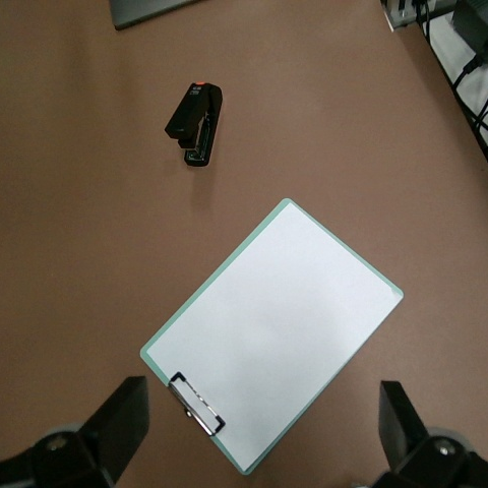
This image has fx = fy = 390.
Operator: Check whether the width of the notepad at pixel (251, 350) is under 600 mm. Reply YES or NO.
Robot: YES
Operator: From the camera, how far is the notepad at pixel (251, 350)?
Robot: In camera coordinates, the notepad at pixel (251, 350) has a depth of 0.529 m.
